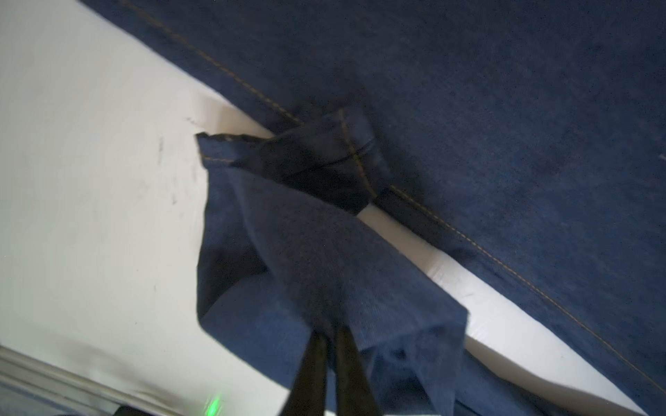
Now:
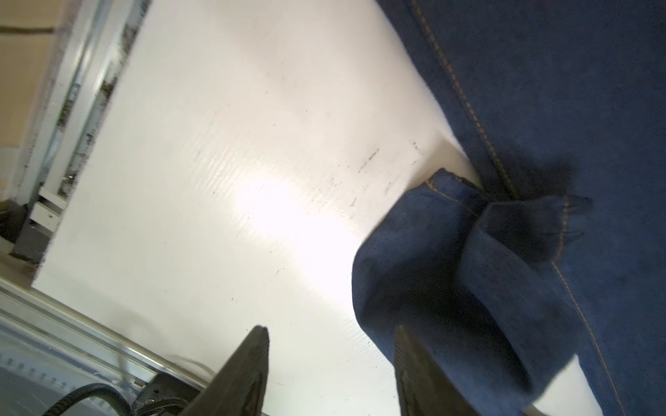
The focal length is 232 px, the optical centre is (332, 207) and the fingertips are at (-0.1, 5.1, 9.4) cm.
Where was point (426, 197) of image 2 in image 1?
[225, 170]
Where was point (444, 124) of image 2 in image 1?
[198, 82]
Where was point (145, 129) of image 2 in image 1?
out of view
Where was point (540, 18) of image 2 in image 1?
out of view
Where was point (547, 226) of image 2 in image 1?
[332, 151]
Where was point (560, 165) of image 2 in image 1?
[344, 77]
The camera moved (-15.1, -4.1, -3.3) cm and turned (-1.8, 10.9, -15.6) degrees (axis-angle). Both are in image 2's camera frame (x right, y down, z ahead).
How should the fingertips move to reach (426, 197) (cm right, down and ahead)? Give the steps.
Same point in image 1: (225, 170)
Lens distortion: small
With the camera's turn undone = (225, 170) rotated by (1.8, -10.9, 15.6) degrees = (182, 121)
Shift in x = 182 - 426 = -244 px
Pixels from centre = 182 - 332 = -150 px
Depth = (focal length × move right - pixels from centre × move ahead) / shift = (232 × (-15.1) - (-150) × (-3.3)) / (-244) = (-3503.2 - 495) / (-244) = -3998.2 / (-244) = 16.4 cm
Right of the camera = (x - centre x) × depth / focal length = (426 - 332) × 16.4 / 232 = 6.6 cm
Down from the camera = (y - centre y) × depth / focal length = (197 - 207) × 16.4 / 232 = -0.7 cm
From the fingertips = (right, down, depth) - fingertips = (6.6, -0.7, 16.4) - (-0.1, 5.1, 9.4) = (6.7, -5.8, 7.0) cm
Between the fingers? no
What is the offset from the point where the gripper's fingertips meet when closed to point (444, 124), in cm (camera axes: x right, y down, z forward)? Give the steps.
Same point in image 1: (198, 82)
Lens distortion: small
With the camera's turn undone = (198, 82) rotated by (1.8, -10.9, 15.6) degrees = (176, 13)
Shift in x = 176 - 444 = -268 px
Pixels from centre = 176 - 332 = -156 px
Depth = (focal length × move right - pixels from centre × move ahead) / shift = (232 × (-15.1) - (-156) × (-3.3)) / (-268) = (-3503.2 - 514.8) / (-268) = -4018 / (-268) = 15.0 cm
Right of the camera ≈ 7.3 cm
Down from the camera ≈ -5.0 cm
From the fingertips = (right, down, depth) - fingertips = (7.3, -5.0, 15.0) - (-0.1, 5.1, 9.4) = (7.4, -10.1, 5.6) cm
Between the fingers? no
